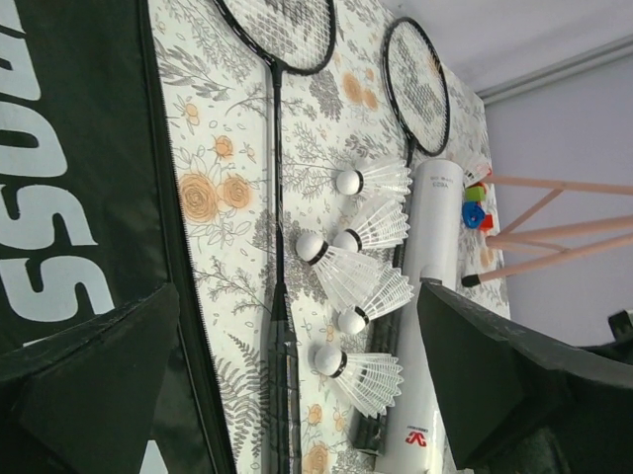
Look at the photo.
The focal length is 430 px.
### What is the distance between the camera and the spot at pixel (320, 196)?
44.3 cm

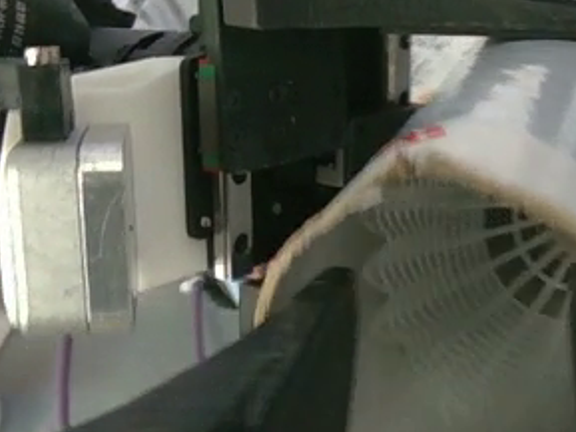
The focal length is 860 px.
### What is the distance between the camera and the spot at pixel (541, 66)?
19.7 cm

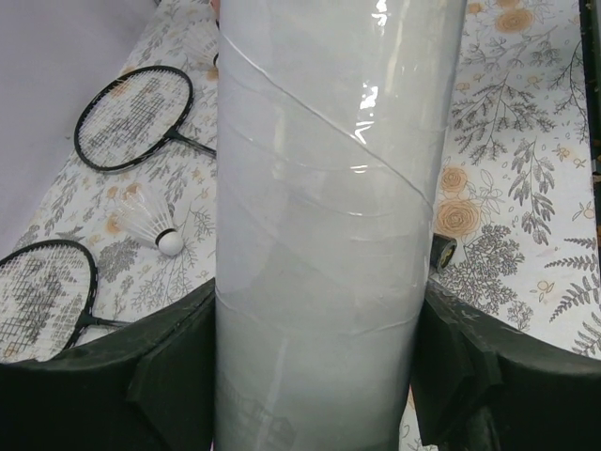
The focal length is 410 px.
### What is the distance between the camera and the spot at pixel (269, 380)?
9.6 cm

